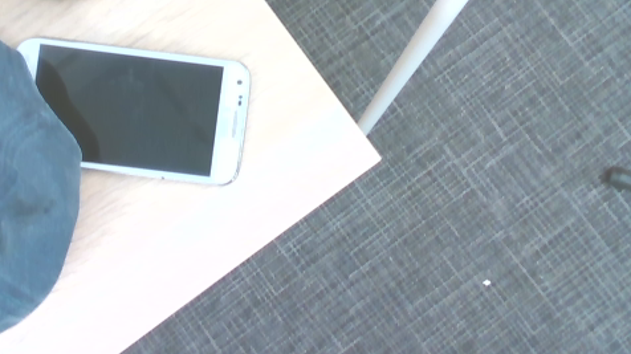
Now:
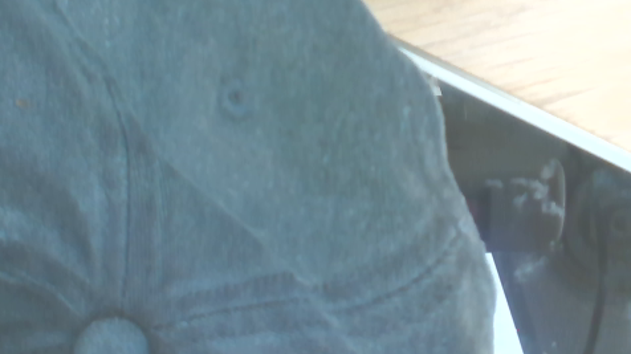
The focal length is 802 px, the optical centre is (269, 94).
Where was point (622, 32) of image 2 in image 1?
[150, 7]
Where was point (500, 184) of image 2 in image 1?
[114, 81]
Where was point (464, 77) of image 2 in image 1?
[92, 44]
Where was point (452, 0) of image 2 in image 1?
[79, 16]
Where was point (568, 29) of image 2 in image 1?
[129, 13]
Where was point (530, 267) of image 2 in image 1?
[139, 109]
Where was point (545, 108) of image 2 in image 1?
[132, 46]
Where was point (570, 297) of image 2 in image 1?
[159, 116]
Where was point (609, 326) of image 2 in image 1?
[178, 123]
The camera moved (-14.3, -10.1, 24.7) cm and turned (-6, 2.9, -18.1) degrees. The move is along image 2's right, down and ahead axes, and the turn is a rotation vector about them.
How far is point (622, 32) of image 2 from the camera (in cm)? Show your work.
In image 1: (150, 7)
Lens distortion: small
Corrected for the turn = (150, 7) rotated by (6, -2.9, 18.1) degrees = (153, -119)
Shift in x = 153 - 622 = -469 px
Pixels from centre = 153 - 269 = -116 px
Depth = (focal length · move right - pixels from centre · move ahead) / shift = (802 · (-14.3) - (-116) · 24.7) / (-469) = (-11468.6 - (-2865.2)) / (-469) = -8603.4 / (-469) = 18.3 cm
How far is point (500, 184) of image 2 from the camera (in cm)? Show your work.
In image 1: (114, 81)
Lens distortion: small
Corrected for the turn = (114, 81) rotated by (6, -2.9, 18.1) degrees = (96, -58)
Shift in x = 96 - 500 = -404 px
Pixels from centre = 96 - 269 = -173 px
Depth = (focal length · move right - pixels from centre · move ahead) / shift = (802 · (-14.3) - (-173) · 24.7) / (-404) = (-11468.6 - (-4273.1)) / (-404) = -7195.5 / (-404) = 17.8 cm
